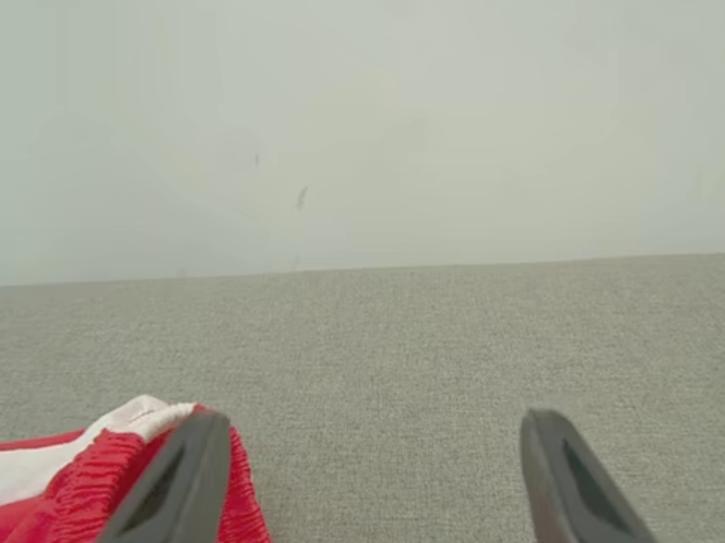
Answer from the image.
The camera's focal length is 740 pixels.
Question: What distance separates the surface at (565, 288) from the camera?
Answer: I'd say 17.7 inches.

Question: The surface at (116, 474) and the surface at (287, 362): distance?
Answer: Around 6.7 inches, point to point.

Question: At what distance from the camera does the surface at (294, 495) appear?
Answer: Depth: 11.3 inches.

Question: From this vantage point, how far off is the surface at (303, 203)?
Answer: Close to 25.4 inches.

